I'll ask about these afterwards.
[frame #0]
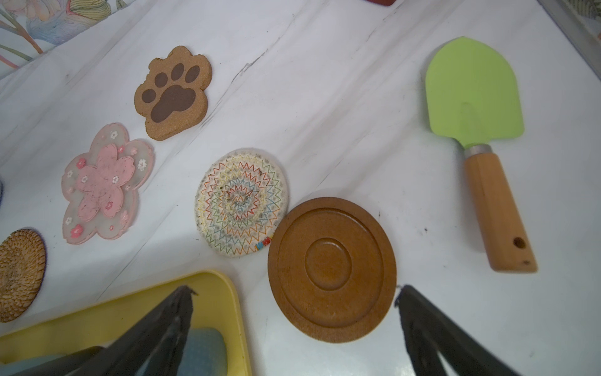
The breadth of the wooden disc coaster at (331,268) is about 0.108 m.
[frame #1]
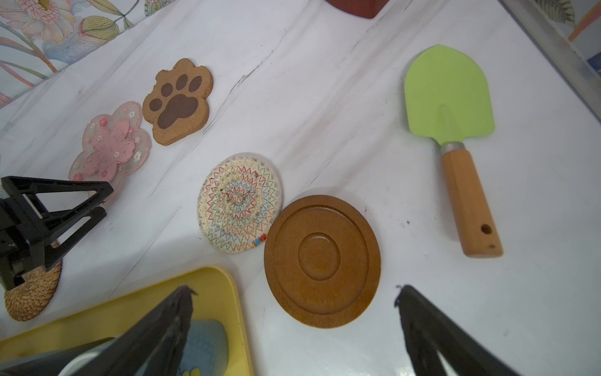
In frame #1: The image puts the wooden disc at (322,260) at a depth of 0.201 m.
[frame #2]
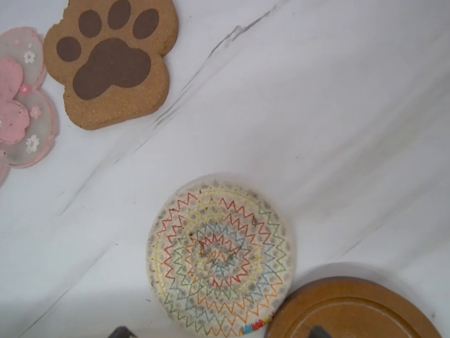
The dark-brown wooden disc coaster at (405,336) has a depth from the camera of 0.144 m.
